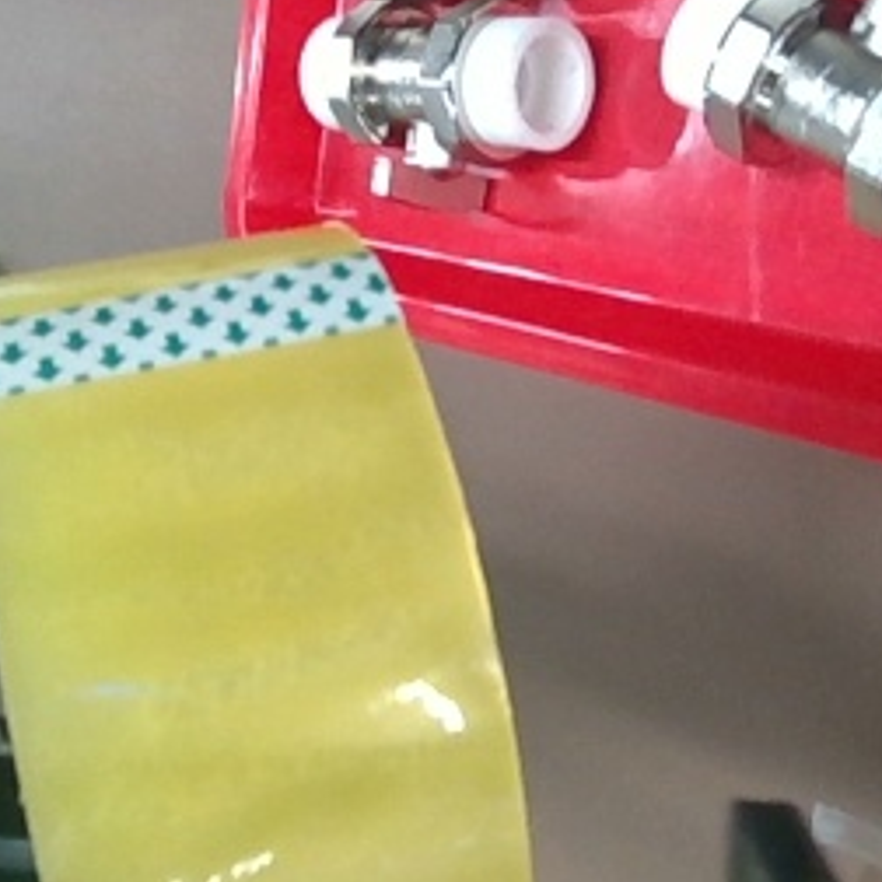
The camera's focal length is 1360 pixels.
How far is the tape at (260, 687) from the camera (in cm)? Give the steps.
True span ≈ 5.2 cm
Edges: (4, 717), (493, 628)
Apparent span = √((493 - 4)² + (717 - 628)²) = 497 px
Depth = focal length · true span / apparent span = 1360 · 5.2 / 497 = 14.2 cm
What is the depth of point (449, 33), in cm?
42.4
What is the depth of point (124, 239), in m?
0.64
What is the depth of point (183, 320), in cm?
15.9
